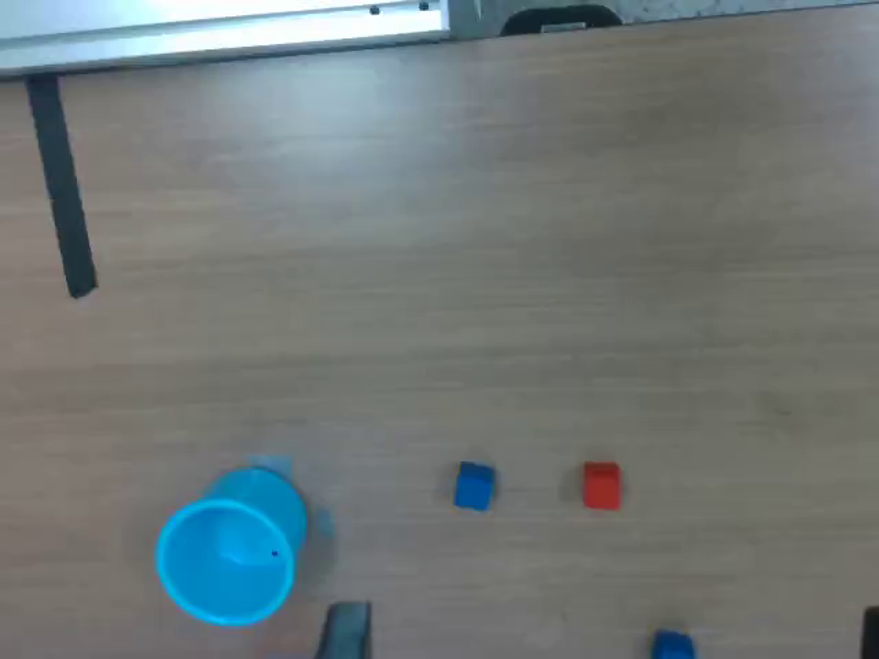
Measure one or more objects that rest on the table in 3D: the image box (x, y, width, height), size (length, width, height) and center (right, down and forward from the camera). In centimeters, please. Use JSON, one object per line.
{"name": "red cube", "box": [584, 463, 37, 48], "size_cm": [2.7, 2.5, 2.5], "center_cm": [11.9, 11.4, 62.0]}
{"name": "blue cube", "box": [455, 461, 41, 51], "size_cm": [2.6, 2.6, 2.8], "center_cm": [2.7, 11.5, 62.7]}

